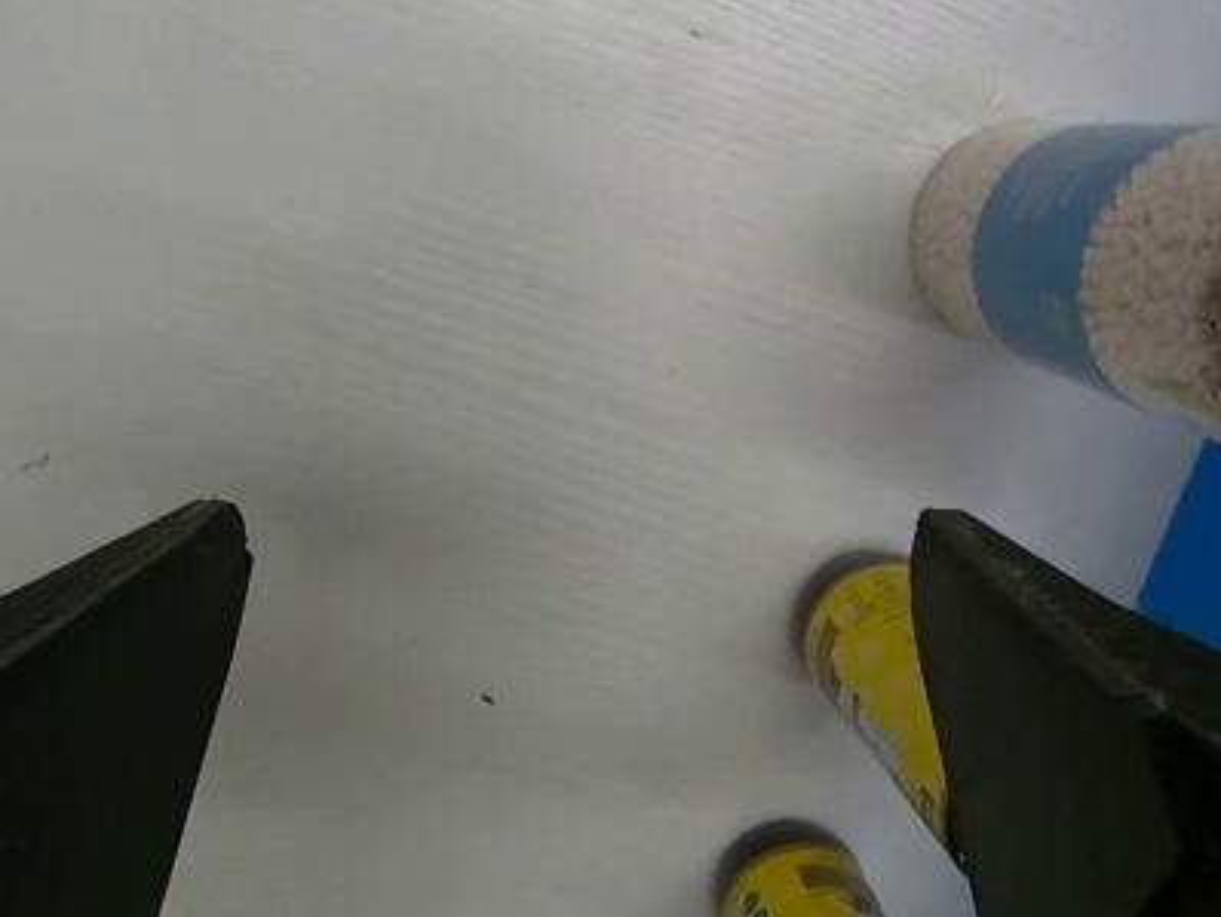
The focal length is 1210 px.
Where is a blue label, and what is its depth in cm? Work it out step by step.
Position in the image: (1029, 240)
Endpoints: (1028, 358), (1103, 128)
Size in the image = sqrt((1103 - 1028)^2 + (358 - 128)^2) = 242 px
Physical size ≈ 5.1 cm
Distance = focal length * physical size / size in the image = 1210 * 5.1 / 242 = 25.5 cm
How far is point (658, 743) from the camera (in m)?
0.341
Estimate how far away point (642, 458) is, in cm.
32.2
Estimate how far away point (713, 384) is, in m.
0.320
